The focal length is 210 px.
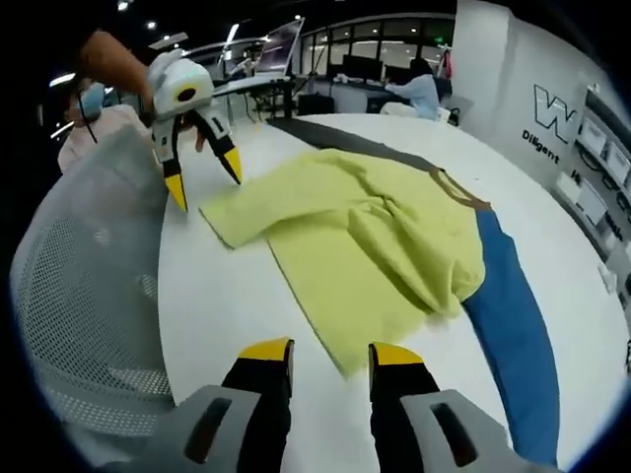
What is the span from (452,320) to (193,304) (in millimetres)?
234

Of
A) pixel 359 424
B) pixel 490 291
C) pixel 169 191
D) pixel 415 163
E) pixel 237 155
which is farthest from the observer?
pixel 415 163

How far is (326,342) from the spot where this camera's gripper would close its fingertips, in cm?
2.6

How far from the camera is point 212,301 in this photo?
0.523ft

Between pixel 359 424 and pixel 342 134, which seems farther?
pixel 342 134

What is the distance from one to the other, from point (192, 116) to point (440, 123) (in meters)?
1.014

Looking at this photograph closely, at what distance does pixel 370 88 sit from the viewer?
1772mm

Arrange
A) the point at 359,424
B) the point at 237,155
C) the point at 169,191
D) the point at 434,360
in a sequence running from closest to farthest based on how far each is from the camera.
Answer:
the point at 359,424 < the point at 434,360 < the point at 237,155 < the point at 169,191

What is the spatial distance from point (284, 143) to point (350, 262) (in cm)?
32.3

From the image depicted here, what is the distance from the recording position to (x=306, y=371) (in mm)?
130

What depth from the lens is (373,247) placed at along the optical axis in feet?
0.657

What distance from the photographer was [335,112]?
218.4 cm

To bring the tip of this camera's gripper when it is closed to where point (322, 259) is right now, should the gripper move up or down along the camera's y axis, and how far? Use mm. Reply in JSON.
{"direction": "up", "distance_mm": 43}

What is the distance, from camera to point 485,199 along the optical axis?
31.2 cm

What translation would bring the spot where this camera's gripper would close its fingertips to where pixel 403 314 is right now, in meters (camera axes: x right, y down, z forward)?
(0.053, 0.002, 0.033)

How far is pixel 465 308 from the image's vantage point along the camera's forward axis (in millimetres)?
166

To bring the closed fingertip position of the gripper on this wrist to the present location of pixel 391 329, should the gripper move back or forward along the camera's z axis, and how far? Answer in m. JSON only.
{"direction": "forward", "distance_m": 0.025}

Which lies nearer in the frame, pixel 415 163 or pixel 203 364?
pixel 203 364

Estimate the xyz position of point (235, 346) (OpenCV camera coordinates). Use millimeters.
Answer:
(-70, 77, 136)

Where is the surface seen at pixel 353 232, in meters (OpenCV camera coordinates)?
(0.028, -0.015, 0.218)

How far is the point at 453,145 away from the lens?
1.736ft

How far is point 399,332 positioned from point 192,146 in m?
0.581

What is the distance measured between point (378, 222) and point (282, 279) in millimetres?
121

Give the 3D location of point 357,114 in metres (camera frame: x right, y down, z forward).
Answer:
(0.106, -0.460, 0.619)

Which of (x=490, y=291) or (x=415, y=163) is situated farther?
(x=415, y=163)

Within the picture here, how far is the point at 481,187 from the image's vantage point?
34.5 cm

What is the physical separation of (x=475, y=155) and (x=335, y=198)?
0.590 m
